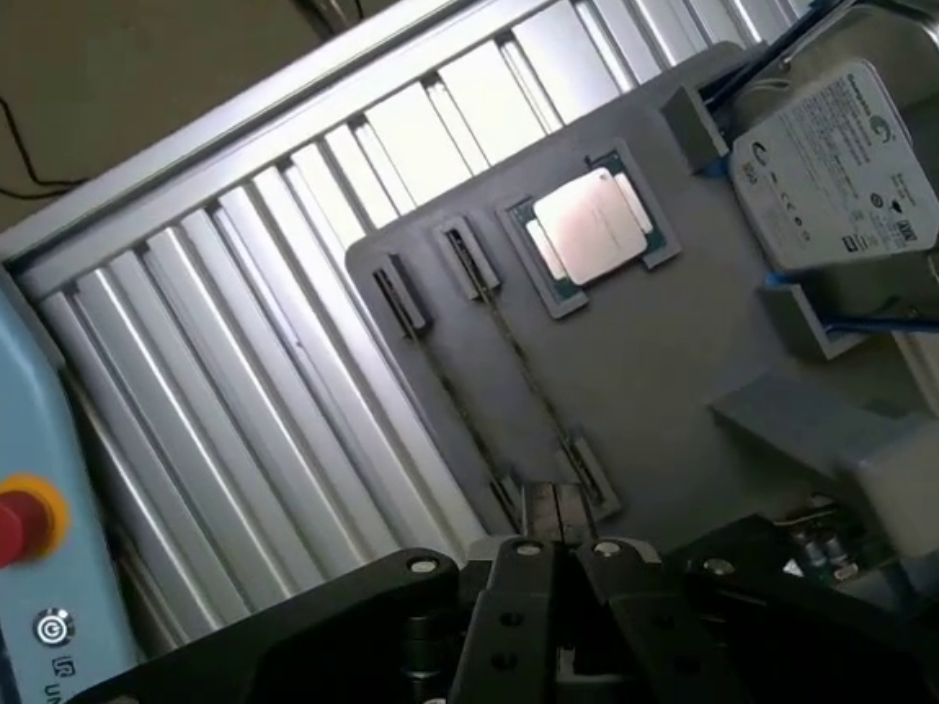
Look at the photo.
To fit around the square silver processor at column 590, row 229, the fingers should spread 48 mm.
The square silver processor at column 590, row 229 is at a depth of 281 mm.
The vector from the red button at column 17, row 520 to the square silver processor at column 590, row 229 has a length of 262 mm.
